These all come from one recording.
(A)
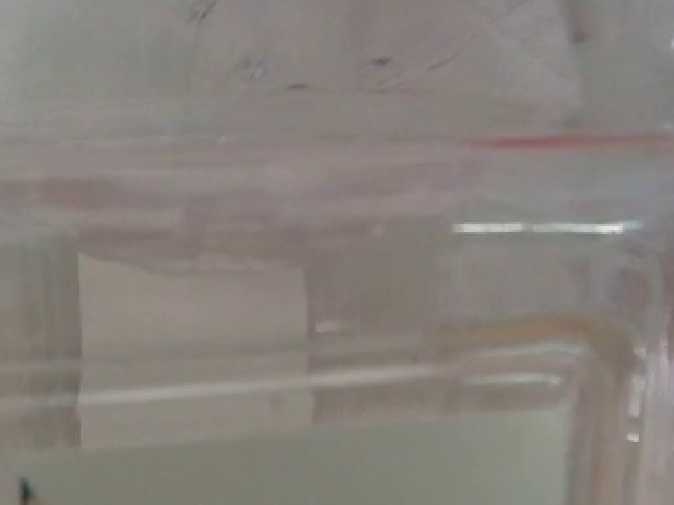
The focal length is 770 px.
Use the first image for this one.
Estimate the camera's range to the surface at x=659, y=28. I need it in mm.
116 mm.

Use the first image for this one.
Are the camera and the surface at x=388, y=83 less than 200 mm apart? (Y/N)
Y.

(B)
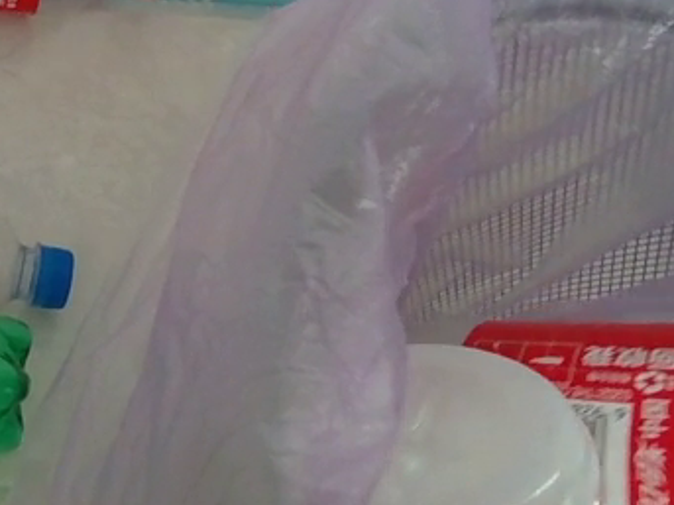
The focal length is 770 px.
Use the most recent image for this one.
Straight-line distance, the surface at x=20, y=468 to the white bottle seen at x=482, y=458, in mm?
280 mm.

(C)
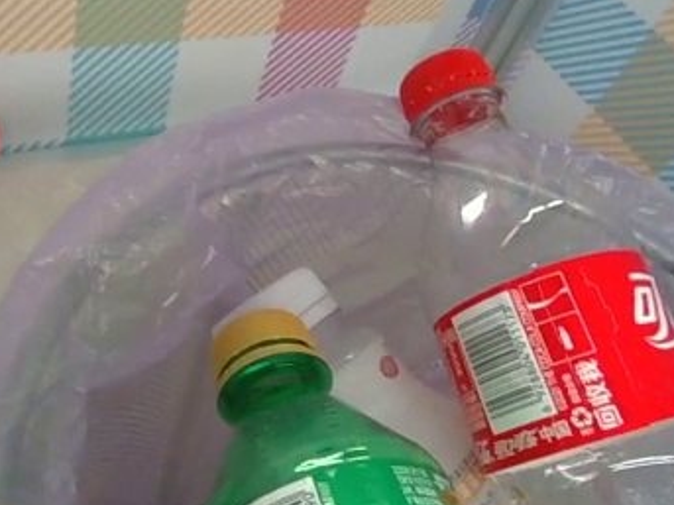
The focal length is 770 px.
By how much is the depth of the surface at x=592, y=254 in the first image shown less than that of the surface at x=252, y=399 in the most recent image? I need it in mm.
72 mm.

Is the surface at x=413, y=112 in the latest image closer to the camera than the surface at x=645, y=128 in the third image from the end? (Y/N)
N.

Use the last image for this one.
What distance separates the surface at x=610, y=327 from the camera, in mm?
207 mm.

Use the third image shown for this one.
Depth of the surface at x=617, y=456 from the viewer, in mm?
202 mm.

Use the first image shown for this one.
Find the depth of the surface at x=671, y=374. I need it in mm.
131 mm.

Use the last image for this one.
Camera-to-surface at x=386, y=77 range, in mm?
775 mm.

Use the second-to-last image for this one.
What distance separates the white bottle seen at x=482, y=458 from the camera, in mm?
112 mm.

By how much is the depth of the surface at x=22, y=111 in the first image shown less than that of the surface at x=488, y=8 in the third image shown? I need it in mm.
680 mm.

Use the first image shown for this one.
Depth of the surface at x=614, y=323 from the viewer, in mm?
128 mm.

